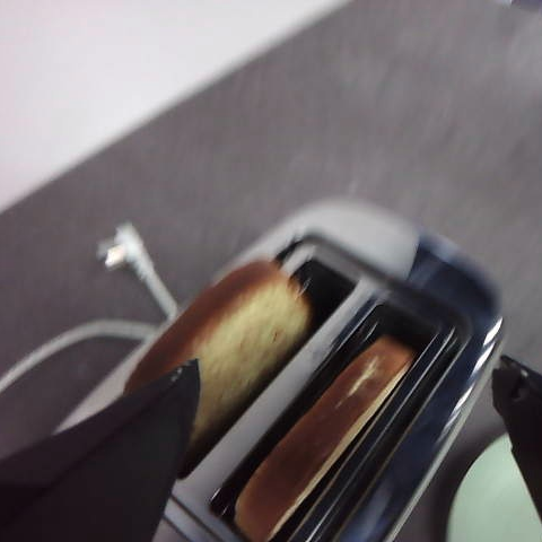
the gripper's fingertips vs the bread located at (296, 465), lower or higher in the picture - higher
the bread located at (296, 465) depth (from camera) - 0.217m
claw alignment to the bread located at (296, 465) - 0.022m left; 0.081m down
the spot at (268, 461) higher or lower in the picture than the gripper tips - lower
